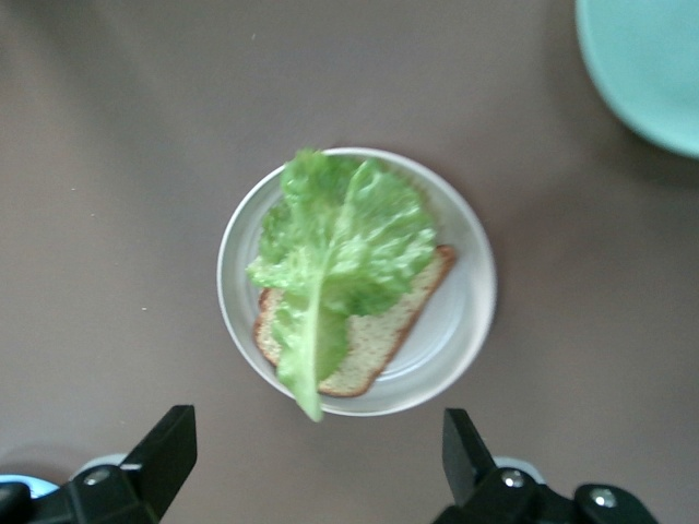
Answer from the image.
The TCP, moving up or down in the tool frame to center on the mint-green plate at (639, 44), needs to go 7.1 inches up.
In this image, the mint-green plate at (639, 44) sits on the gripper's right.
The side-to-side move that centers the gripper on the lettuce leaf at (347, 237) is 0.4 inches right.
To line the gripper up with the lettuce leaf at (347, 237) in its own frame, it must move 2.5 inches up.
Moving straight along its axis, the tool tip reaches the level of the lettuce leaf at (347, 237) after 4.8 inches.
